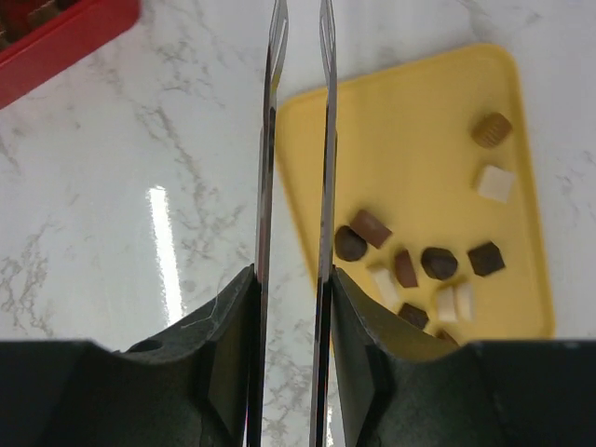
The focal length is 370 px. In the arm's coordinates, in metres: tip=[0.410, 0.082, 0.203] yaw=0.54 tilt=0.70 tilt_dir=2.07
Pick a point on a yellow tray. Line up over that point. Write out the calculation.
Yellow tray: at (411, 162)
Where the gripper would land: (285, 213)
Gap right in the image: about 0.114 m
Gap up in the image: about 0.047 m
Image right, in the arm's axes = (cos(yaw), sin(yaw)) = (cos(0.54), sin(0.54)) = (0.858, 0.514)
Image up, in the arm's axes = (-sin(yaw), cos(yaw)) = (-0.514, 0.858)
Move = gap right * image right + gap up * image up = 0.114 * (0.858, 0.514) + 0.047 * (-0.514, 0.858) = (0.074, 0.099) m
New position = tip + move = (0.410, 0.082) + (0.074, 0.099) = (0.484, 0.181) m
Distance to move = sqrt(0.074^2 + 0.099^2) = 0.124 m
Lined up before the move (within 0.02 m)? 0.124 >= 0.02, so no
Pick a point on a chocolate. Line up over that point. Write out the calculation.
Chocolate: at (365, 223)
Where the gripper would land: (285, 213)
Gap right in the image: about 0.070 m
Gap up in the image: about -0.007 m
Image right, in the arm's axes = (cos(yaw), sin(yaw)) = (cos(0.54), sin(0.54)) = (0.858, 0.514)
Image up, in the arm's axes = (-sin(yaw), cos(yaw)) = (-0.514, 0.858)
Move = gap right * image right + gap up * image up = 0.070 * (0.858, 0.514) + (-0.007) * (-0.514, 0.858) = (0.064, 0.030) m
New position = tip + move = (0.410, 0.082) + (0.064, 0.030) = (0.474, 0.112) m
Distance to move = sqrt(0.064^2 + 0.030^2) = 0.071 m
Lined up before the move (within 0.02 m)? 0.071 >= 0.02, so no
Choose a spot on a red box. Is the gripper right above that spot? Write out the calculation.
Red box: at (79, 30)
Where the gripper would land: (285, 213)
Gap right in the image: about -0.150 m
Gap up in the image: about 0.142 m
Image right, in the arm's axes = (cos(yaw), sin(yaw)) = (cos(0.54), sin(0.54)) = (0.858, 0.514)
Image up, in the arm's axes = (-sin(yaw), cos(yaw)) = (-0.514, 0.858)
Move = gap right * image right + gap up * image up = -0.150 * (0.858, 0.514) + 0.142 * (-0.514, 0.858) = (-0.202, 0.045) m
New position = tip + move = (0.410, 0.082) + (-0.202, 0.045) = (0.208, 0.127) m
Distance to move = sqrt((-0.202)^2 + 0.045^2) = 0.207 m
Lined up (within 0.02 m)? 0.207 >= 0.02, so no
